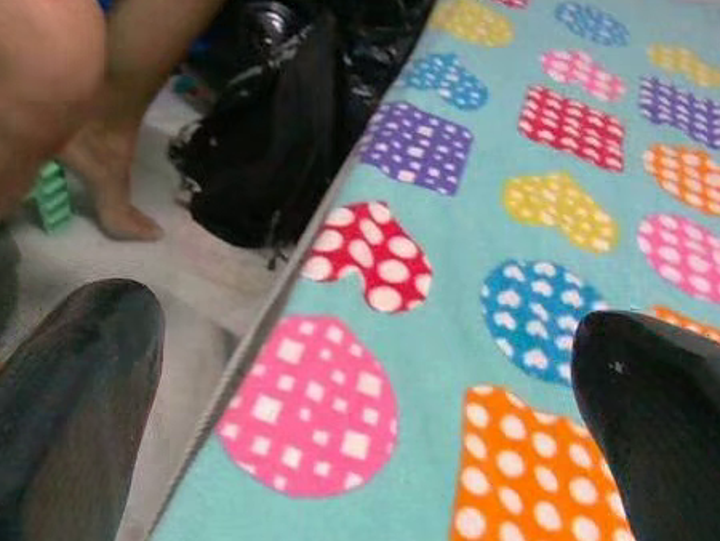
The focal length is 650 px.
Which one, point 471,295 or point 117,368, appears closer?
point 117,368

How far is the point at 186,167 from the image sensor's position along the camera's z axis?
1.086 m

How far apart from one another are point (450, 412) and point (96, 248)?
28.22 inches

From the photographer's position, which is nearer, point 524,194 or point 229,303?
point 524,194

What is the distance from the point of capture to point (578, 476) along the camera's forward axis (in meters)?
0.456

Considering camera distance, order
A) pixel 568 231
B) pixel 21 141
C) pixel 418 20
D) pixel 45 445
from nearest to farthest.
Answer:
pixel 45 445 → pixel 21 141 → pixel 568 231 → pixel 418 20

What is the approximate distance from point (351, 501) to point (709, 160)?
2.249 feet

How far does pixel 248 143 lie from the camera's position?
0.968 m

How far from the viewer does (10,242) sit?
0.951 metres

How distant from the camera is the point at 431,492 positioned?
0.414 m

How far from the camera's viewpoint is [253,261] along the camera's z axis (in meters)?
1.054

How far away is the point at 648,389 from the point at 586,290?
54.0cm

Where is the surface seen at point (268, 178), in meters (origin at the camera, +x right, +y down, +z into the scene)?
(-0.135, -0.134, 0.949)

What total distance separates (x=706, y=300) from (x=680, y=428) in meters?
0.635

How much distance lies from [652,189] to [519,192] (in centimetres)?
18.4

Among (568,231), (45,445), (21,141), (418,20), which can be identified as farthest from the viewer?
(418,20)

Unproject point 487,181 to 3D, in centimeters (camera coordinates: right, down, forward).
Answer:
(12.9, -9.0, 67.0)

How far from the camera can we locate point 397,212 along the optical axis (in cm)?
59.6

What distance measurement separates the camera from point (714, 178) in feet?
2.651

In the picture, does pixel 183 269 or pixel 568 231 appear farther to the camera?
pixel 183 269

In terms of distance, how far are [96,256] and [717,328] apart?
2.689 ft

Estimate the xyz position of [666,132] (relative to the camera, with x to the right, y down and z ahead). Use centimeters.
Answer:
(39.4, -17.8, 85.6)

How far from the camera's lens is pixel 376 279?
0.531 m
